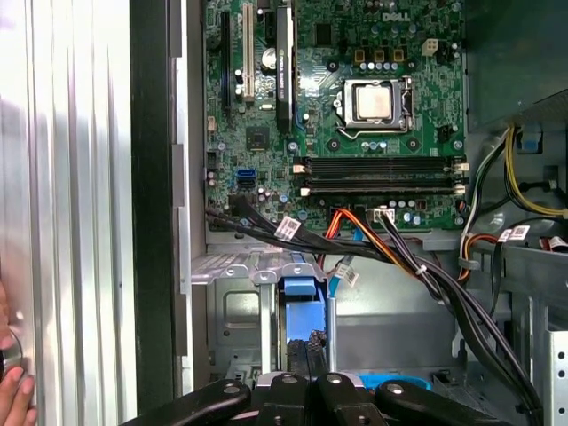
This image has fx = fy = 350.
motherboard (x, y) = <355, 106>
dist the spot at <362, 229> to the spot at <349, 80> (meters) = 0.14
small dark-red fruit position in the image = not visible
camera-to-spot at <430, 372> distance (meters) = 0.35
